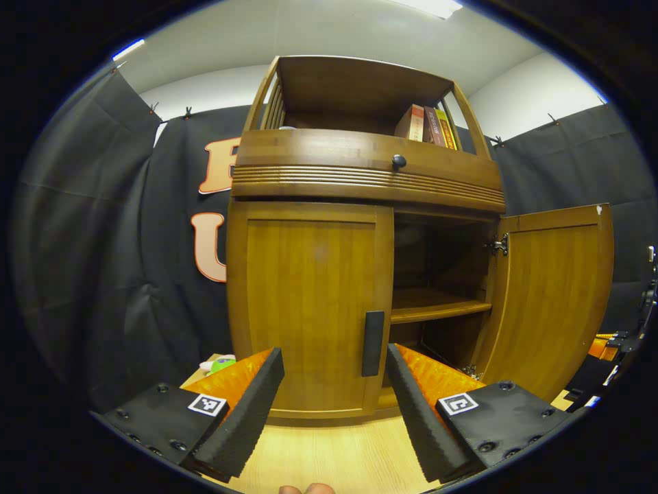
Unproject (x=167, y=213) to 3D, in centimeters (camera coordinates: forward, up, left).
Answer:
(77.9, 17.6, 72.3)

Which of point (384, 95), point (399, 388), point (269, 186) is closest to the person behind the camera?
point (399, 388)

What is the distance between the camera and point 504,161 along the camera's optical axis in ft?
3.075

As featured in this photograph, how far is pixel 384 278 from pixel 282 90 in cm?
78.2

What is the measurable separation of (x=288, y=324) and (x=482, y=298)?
444 millimetres

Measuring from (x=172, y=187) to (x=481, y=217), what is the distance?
1145 millimetres

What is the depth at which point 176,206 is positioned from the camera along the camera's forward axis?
2.623 ft

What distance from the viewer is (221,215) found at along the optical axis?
80.3 cm

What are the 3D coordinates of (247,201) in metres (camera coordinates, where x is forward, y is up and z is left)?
(0.335, 0.085, 0.133)

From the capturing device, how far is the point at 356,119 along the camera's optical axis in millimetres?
747

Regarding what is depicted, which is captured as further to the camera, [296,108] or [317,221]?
[296,108]

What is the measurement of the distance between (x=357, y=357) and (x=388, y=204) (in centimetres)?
31.4

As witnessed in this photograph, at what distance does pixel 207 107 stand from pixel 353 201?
1255mm

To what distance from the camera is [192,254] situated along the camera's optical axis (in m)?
0.812

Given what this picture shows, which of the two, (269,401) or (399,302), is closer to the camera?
(269,401)

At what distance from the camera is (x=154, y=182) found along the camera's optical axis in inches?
28.45

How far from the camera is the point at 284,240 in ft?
1.117

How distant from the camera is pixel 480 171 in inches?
14.55

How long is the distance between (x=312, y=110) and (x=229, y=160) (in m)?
0.426

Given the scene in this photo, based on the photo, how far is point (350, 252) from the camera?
353 millimetres

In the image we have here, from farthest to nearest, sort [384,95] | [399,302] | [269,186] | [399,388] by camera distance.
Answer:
[384,95] → [399,302] → [269,186] → [399,388]

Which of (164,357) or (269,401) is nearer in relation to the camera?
(269,401)

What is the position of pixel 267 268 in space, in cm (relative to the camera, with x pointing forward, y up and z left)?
(33.7, -3.9, 9.7)
